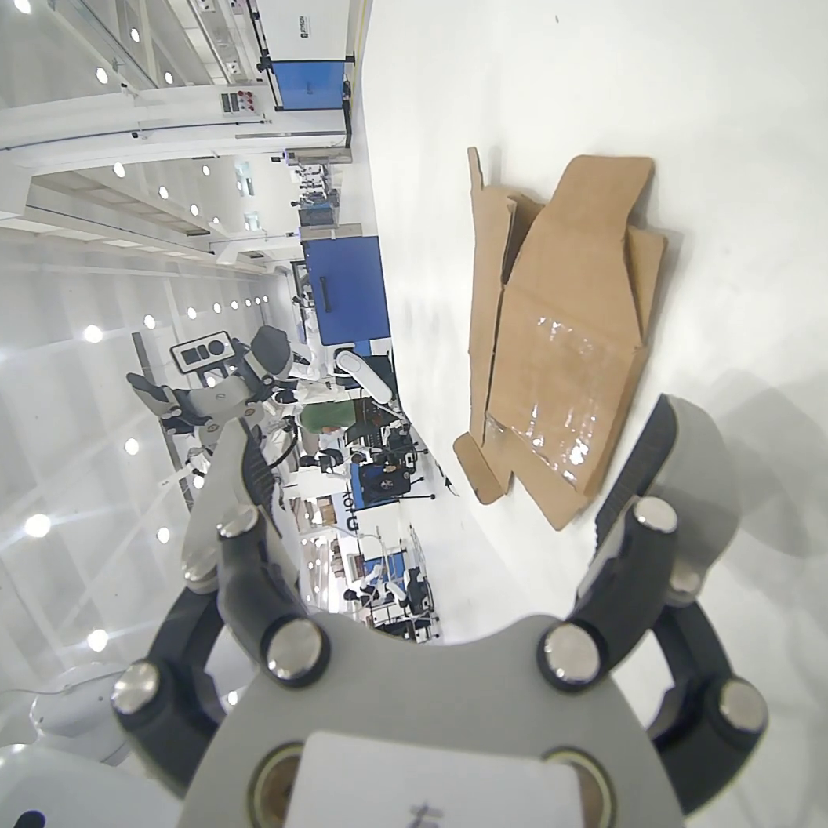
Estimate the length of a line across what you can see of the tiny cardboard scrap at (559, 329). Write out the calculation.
True size ≈ 17.0 cm
Endpoints: (550, 523), (568, 165)
Size in pixels = √((568 − 550)² + (523 − 165)²) = 358 px
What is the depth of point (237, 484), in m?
0.087
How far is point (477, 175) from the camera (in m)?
0.227
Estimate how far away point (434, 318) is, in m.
0.403
